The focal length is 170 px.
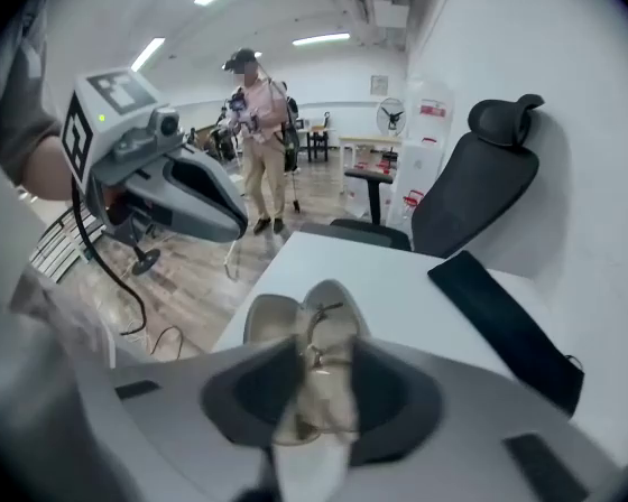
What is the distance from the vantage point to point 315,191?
260.3cm

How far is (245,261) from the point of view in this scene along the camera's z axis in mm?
1428

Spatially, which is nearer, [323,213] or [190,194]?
[190,194]

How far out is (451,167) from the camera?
0.551 meters

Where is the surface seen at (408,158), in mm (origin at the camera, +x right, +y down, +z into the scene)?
(676, -683, 1049)

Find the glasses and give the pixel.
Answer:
[323, 360]

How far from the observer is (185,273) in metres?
1.340

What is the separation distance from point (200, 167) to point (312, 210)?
79.95 inches

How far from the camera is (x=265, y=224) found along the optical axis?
73.11 inches

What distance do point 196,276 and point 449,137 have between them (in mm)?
2203

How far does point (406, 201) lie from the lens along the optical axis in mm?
1098

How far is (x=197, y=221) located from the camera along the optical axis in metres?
0.117

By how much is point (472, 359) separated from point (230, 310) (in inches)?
48.40

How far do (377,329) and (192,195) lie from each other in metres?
0.247

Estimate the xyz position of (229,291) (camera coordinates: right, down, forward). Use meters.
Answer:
(-0.631, 0.299, 1.185)

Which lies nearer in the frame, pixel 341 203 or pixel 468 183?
pixel 468 183

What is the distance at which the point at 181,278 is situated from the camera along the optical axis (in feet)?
4.266

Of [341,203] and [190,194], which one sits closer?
[190,194]
